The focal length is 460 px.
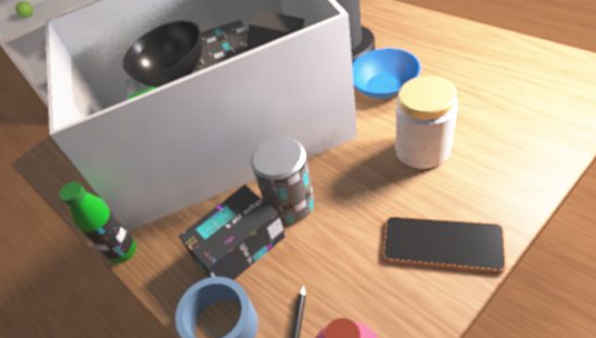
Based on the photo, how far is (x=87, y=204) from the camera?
0.591m

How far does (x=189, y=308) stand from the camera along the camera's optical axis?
57.5 cm

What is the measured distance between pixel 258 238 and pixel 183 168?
158mm

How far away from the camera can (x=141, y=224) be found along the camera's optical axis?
717mm

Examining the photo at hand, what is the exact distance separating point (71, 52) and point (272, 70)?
407 mm

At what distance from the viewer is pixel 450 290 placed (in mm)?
580

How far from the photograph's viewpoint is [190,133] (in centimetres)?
63.5

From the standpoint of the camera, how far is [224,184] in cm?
72.7

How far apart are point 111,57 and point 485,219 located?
668 millimetres

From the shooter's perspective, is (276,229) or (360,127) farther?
(360,127)

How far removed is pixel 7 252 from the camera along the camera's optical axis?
1.807 m

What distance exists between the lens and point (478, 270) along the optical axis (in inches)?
23.16

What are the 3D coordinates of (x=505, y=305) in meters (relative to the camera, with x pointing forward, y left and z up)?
(1.395, -0.600, -0.398)

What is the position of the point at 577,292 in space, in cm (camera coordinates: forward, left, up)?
(139.1, -79.3, -35.7)

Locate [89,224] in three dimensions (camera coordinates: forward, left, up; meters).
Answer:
(0.598, 0.281, -0.074)

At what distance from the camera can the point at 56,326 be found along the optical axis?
5.092 feet

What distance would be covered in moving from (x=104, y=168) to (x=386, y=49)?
1.699 feet

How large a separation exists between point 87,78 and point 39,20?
4.796 ft

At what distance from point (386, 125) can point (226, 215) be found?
12.30 inches
